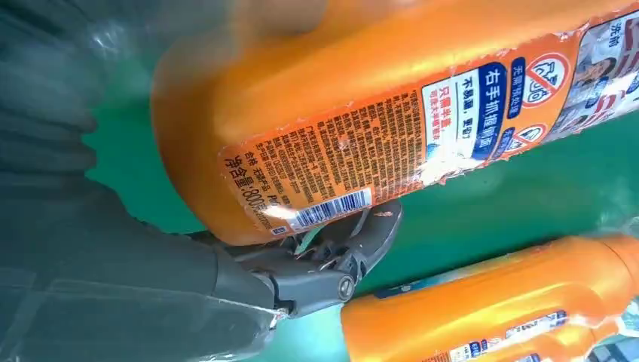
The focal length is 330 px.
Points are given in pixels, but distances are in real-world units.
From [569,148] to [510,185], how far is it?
3.9cm

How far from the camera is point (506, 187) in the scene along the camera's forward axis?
8.42 inches

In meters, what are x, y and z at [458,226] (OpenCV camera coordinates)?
(0.102, 0.032, 0.238)

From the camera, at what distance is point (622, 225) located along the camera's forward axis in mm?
272

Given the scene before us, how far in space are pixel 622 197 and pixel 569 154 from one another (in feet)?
0.29

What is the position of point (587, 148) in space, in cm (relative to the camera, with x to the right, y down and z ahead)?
(16.6, -2.2, 19.9)

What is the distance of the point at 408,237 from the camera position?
239 millimetres

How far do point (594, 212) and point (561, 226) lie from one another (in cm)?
2.4

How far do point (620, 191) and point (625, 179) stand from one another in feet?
0.04

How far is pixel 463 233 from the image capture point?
246 mm

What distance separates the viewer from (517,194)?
221 mm

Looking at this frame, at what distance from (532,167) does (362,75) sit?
16.7 centimetres

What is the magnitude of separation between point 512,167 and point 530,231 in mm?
91

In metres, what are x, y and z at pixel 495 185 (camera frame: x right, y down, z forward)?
(0.114, 0.001, 0.210)

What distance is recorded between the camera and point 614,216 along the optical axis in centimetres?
26.1

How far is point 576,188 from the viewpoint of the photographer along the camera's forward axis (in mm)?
227

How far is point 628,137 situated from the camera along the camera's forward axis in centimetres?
19.7

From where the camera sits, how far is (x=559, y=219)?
9.94 inches
